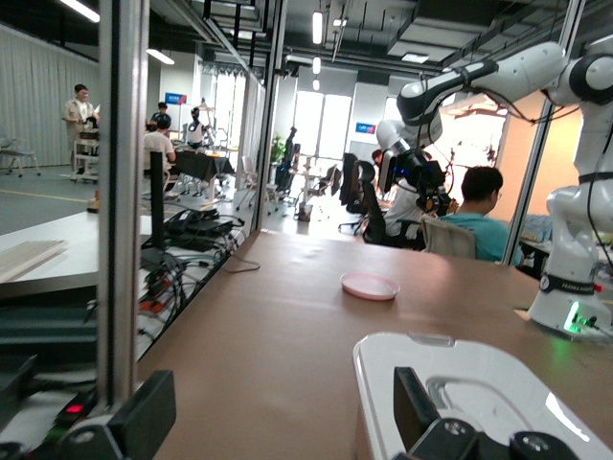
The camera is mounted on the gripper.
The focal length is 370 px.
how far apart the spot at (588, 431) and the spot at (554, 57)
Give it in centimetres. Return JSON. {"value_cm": 85.7}
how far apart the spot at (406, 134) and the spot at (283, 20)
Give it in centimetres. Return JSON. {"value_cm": 86.4}
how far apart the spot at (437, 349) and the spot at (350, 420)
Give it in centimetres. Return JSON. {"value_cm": 18.4}
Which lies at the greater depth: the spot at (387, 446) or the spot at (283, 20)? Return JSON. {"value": "spot at (283, 20)"}
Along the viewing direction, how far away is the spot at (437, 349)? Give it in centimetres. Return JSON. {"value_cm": 50.4}
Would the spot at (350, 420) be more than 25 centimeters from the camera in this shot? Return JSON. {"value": true}
